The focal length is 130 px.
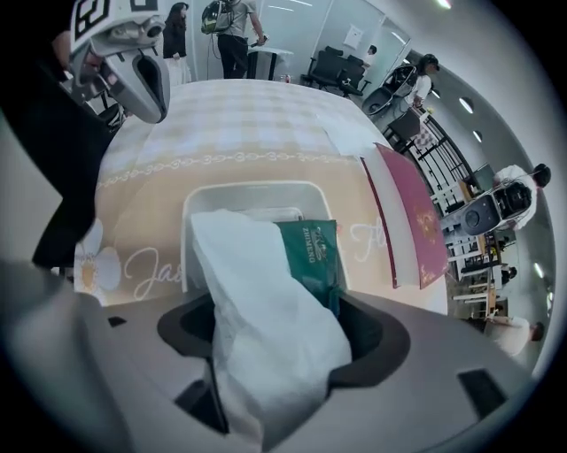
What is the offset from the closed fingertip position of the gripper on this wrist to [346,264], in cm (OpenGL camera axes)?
(9.5, -0.2, -6.1)

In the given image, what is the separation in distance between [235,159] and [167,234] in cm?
14.0

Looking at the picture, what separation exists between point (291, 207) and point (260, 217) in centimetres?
3.8

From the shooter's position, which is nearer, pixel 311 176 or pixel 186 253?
pixel 186 253

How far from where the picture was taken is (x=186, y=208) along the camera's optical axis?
3.93 inches

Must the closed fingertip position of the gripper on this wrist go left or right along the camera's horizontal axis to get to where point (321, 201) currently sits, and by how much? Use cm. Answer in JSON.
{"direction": "right", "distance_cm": 4.3}

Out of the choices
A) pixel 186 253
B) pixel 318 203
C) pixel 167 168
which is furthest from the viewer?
pixel 167 168

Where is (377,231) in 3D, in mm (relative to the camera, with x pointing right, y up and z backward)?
(162, -12, -198)

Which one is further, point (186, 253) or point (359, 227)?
point (359, 227)

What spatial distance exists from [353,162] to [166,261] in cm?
35.1

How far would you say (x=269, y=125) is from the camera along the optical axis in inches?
9.13

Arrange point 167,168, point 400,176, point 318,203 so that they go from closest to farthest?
point 318,203 < point 167,168 < point 400,176

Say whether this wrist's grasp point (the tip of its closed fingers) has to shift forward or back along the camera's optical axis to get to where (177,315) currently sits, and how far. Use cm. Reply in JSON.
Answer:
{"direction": "back", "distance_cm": 5.1}

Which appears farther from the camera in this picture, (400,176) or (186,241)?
(400,176)

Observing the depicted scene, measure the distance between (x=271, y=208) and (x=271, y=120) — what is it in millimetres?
218

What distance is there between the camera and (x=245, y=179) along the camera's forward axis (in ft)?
0.589

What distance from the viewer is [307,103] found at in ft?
0.989

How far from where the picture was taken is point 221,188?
11.0cm

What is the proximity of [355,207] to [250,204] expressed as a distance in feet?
0.551

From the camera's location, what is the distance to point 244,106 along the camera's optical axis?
0.243 m

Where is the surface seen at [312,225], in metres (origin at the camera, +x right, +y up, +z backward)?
(0.023, -0.001, -0.103)

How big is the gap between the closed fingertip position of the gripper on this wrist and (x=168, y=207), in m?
0.163

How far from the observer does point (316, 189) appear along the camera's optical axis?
122 millimetres

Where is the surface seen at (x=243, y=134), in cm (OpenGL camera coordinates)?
(-7.0, 16.3, -21.0)

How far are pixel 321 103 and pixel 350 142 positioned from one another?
0.200 meters

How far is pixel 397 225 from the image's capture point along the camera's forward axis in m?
0.181

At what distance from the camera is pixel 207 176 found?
16.9cm
